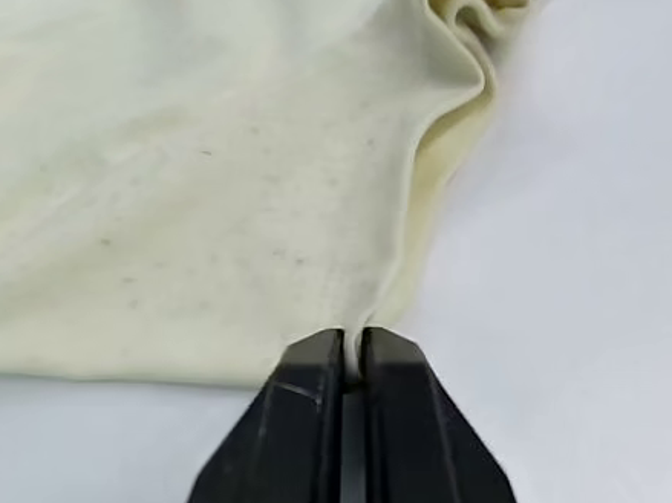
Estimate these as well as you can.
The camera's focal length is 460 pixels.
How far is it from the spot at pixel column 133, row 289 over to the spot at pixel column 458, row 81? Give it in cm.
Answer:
10.1 cm
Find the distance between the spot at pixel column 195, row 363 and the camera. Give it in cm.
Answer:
10.8 cm
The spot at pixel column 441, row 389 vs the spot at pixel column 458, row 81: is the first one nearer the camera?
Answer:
yes
